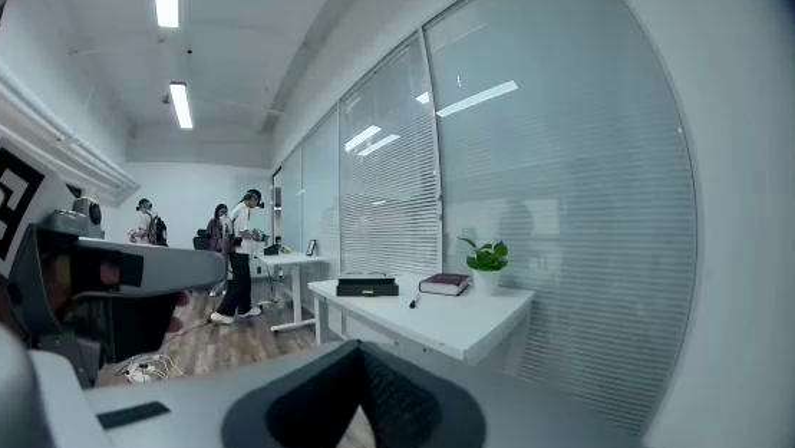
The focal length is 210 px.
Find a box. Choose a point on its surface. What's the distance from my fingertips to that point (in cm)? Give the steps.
Where the fingertips would meet: at (353, 338), depth ≈ 10.7 cm
Box: at (368, 287), depth ≈ 80.4 cm
Forward = object depth - fingertip depth = 80.4 - 10.7 = 69.7 cm
Right of the fingertips ≈ 1.2 cm
Down from the fingertips ≈ 13.9 cm
Total distance = sqrt(forward^2 + right^2 + down^2) = sqrt(69.7^2 + 1.2^2 + 13.9^2) = 71.1 cm
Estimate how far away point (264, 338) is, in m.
1.939
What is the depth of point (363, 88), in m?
1.705
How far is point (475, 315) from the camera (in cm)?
57.5
